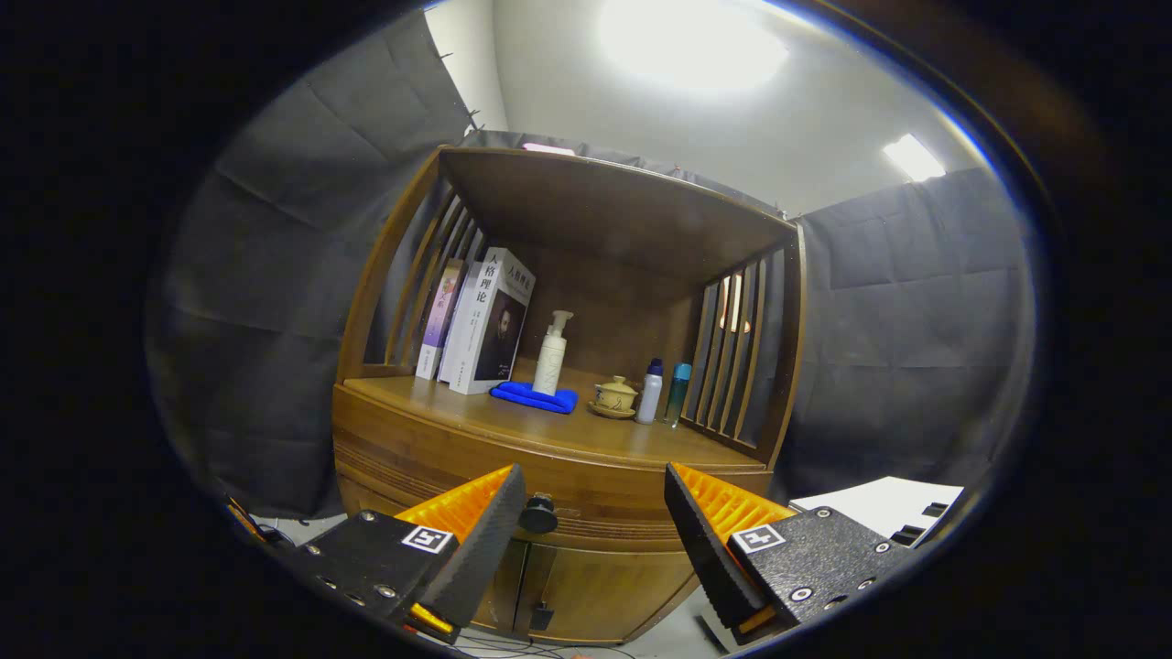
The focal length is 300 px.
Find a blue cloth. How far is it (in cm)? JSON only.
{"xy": [534, 396], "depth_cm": 47.2}
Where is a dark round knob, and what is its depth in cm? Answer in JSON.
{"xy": [538, 514], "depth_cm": 21.6}
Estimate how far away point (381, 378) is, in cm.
34.2
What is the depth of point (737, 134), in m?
1.15
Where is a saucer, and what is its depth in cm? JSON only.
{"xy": [613, 413], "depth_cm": 50.2}
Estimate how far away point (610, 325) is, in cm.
66.0
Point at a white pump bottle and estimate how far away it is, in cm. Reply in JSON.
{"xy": [550, 355], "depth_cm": 53.1}
